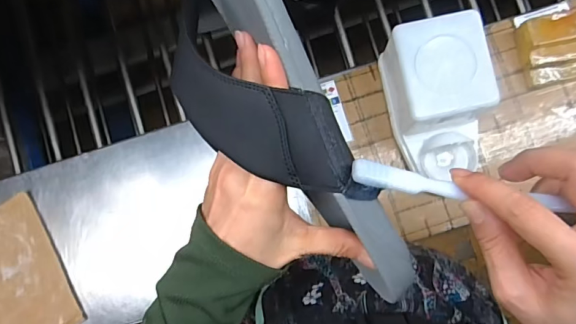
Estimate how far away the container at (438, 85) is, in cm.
49.4
